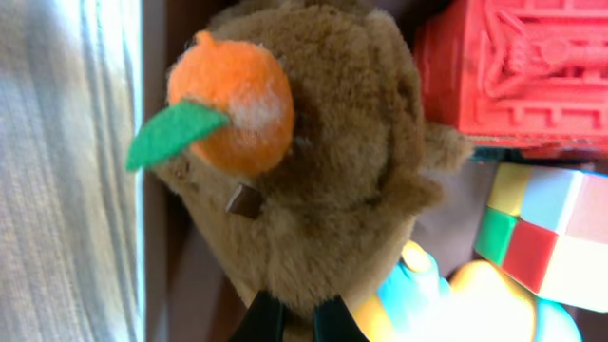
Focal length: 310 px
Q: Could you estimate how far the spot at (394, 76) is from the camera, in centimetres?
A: Approximately 8.7 centimetres
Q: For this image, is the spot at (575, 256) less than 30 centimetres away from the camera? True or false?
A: True
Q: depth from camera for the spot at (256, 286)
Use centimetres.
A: Approximately 8.1 centimetres
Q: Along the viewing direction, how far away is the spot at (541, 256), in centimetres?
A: Approximately 11.8 centimetres
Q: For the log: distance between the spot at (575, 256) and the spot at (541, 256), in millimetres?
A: Approximately 10 millimetres
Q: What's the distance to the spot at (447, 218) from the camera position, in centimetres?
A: Approximately 16.2 centimetres
